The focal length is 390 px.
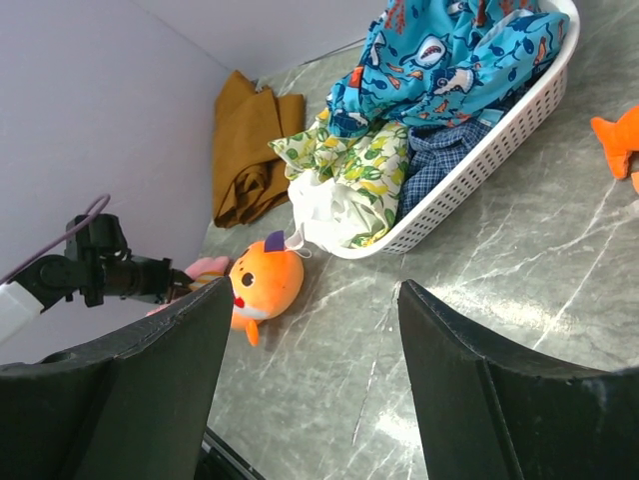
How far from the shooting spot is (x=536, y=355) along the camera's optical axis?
7.9 centimetres

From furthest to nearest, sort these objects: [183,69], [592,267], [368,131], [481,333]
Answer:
[183,69] → [368,131] → [592,267] → [481,333]

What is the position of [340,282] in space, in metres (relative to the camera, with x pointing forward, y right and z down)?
(0.563, 0.019, 0.063)

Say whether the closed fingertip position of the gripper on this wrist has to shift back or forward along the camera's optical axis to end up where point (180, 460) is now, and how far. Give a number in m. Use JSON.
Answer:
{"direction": "back", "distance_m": 0.051}

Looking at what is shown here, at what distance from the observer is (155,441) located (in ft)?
0.275

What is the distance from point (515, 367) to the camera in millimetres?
67

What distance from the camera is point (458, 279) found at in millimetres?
449

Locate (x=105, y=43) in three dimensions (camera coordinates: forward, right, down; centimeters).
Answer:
(72.0, -41.2, -36.1)

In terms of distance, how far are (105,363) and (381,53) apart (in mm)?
448

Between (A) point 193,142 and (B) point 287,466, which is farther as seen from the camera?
(A) point 193,142

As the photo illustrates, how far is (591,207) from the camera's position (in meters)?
0.381

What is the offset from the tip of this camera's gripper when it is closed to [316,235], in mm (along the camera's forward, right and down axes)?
(343, -9, -22)

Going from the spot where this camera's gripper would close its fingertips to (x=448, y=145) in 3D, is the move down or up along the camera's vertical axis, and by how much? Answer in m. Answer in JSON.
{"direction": "up", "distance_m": 0.114}

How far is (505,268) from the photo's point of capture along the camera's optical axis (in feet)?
1.372

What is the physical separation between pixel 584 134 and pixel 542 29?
4.95 inches

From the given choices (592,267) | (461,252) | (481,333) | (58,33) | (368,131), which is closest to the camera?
(481,333)

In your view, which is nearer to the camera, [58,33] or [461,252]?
[461,252]

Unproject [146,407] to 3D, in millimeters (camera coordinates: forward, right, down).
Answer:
(80, -37, 35)

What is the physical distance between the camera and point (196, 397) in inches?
4.29

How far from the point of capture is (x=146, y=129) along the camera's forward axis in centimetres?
78.6

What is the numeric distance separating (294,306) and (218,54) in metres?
0.593

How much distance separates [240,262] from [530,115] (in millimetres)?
412

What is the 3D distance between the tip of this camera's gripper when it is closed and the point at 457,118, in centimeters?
31.4

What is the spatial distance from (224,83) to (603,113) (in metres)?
0.755

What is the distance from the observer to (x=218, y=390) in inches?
26.57

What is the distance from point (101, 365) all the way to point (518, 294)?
411 mm
